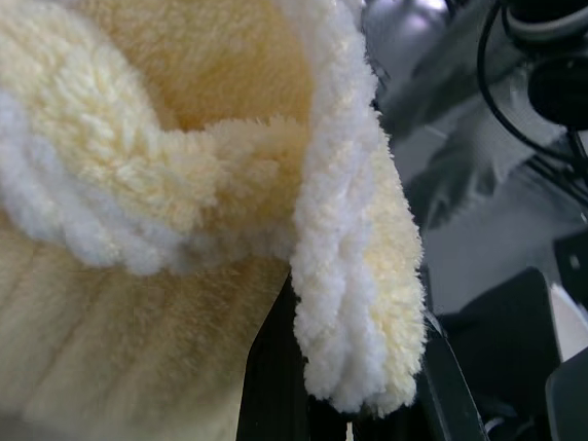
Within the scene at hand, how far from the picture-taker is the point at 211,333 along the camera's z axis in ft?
0.285

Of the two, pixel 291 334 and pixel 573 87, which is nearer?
pixel 291 334

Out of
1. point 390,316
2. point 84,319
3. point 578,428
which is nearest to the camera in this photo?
point 390,316

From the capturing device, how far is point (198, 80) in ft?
0.263

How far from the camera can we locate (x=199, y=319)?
8.7 cm

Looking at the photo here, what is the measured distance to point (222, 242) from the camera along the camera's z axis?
0.066 meters

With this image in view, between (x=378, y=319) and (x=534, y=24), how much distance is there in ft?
0.780

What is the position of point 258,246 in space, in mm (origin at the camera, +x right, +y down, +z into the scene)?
(-6, 4, 67)

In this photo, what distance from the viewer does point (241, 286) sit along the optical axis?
0.086m

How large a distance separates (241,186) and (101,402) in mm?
63

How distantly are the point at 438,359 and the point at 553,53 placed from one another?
0.756 feet

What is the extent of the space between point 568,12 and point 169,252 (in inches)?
9.77

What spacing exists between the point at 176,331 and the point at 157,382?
0.042 feet

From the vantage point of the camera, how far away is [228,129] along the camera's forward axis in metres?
0.064

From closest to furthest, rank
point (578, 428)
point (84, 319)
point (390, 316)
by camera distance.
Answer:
point (390, 316) → point (84, 319) → point (578, 428)

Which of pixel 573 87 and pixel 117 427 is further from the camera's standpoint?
pixel 573 87

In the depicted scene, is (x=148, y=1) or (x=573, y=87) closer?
(x=148, y=1)

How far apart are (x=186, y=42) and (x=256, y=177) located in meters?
0.034

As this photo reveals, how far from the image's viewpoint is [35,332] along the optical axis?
0.086m

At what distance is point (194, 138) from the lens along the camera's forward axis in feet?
0.206

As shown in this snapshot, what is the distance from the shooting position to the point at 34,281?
85 millimetres

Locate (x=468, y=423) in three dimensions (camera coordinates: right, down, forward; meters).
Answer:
(0.025, 0.029, 0.057)

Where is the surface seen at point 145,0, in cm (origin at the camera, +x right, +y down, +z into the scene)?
(-2.7, -4.0, 7.5)
